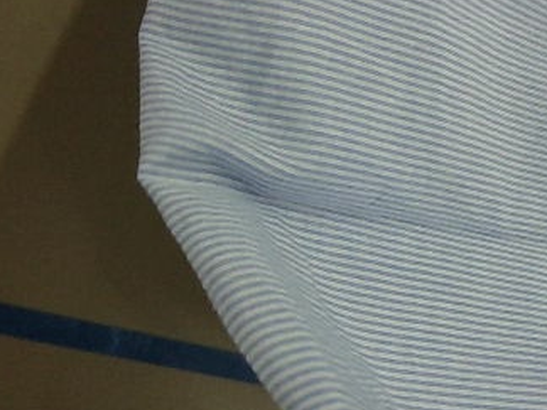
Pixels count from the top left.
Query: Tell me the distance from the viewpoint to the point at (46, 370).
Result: roughly 25.8cm
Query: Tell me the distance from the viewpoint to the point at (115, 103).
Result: roughly 25.1cm
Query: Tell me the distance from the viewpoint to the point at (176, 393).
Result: roughly 27.3cm
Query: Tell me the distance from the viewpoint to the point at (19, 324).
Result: roughly 25.4cm
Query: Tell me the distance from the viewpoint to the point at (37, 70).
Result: roughly 24.4cm
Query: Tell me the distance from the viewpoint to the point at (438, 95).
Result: roughly 21.3cm
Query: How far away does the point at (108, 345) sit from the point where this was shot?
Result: roughly 26.2cm
